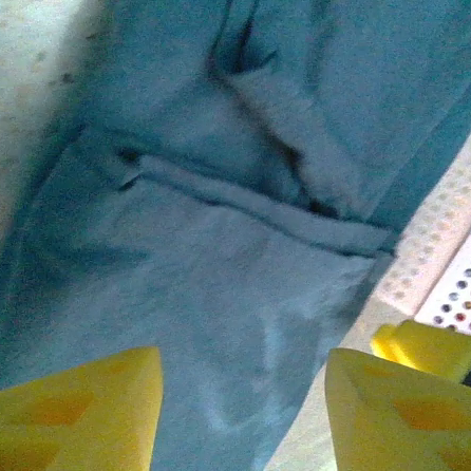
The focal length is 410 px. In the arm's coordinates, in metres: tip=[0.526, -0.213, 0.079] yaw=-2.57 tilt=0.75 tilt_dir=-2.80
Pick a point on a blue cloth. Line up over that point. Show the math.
Blue cloth: pixel (217, 229)
Going straight down, the gripper lands at: (125, 252)
Offset right in the image ≈ 0.034 m
Offset up in the image ≈ -0.009 m (measured parallel to the ground, though from here the point appears above the landing spot)
Image right, in the arm's axes = (cos(yaw), sin(yaw)) = (cos(-2.57), sin(-2.57)) = (-0.841, -0.541)
Image up, in the arm's axes = (-sin(yaw), cos(yaw)) = (0.541, -0.841)
Move = offset right × image right + offset up × image up = 0.034 × (-0.841, -0.541) + (-0.009) × (0.541, -0.841) = (-0.033, -0.011) m
Target = tip + move = (0.526, -0.213) + (-0.033, -0.011) = (0.493, -0.224) m
Distance to move = √((-0.033)² + (-0.011)²) = 0.035 m
Lined up before moving (within 0.02 m)? 0.035 ≥ 0.02, so no
